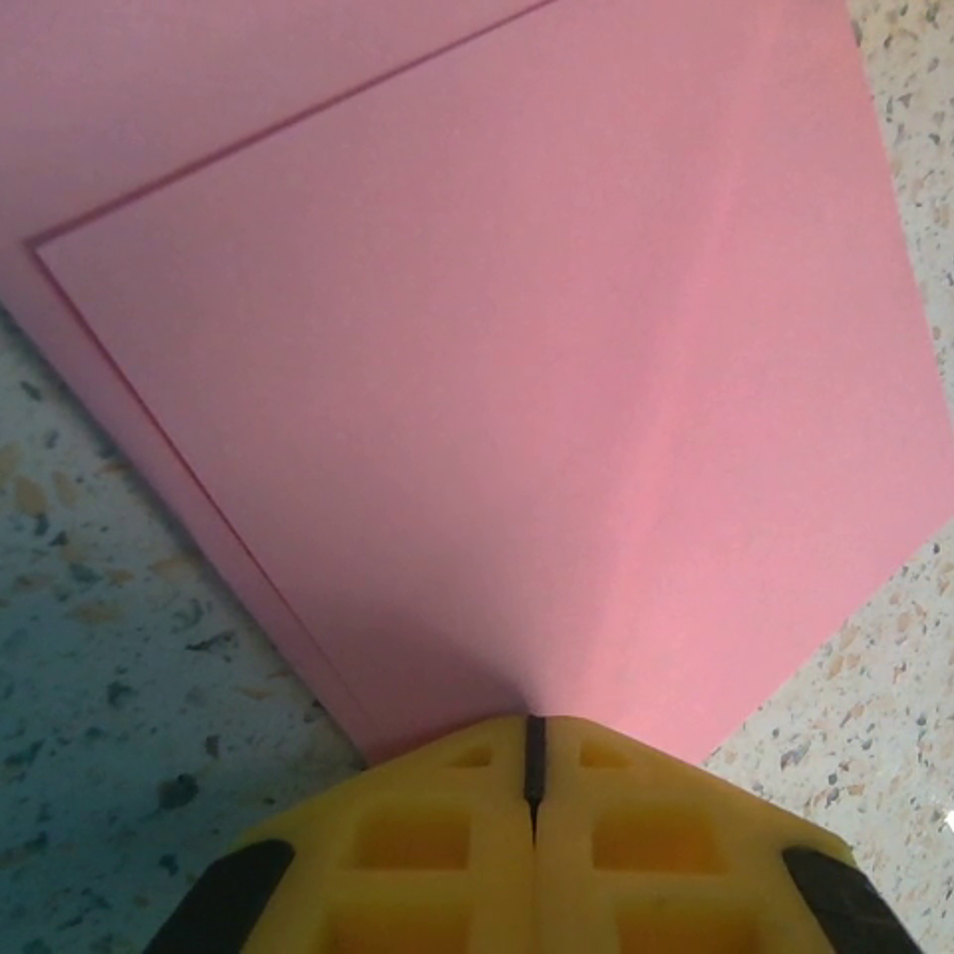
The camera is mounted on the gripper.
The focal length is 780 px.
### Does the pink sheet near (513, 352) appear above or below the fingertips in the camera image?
The pink sheet near (513, 352) appears above the fingertips in the camera image.

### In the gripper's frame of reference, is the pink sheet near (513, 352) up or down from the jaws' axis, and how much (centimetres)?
The gripper should go 4.7 cm up.

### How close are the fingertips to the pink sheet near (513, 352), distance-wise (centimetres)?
4.9 cm from the fingertips.

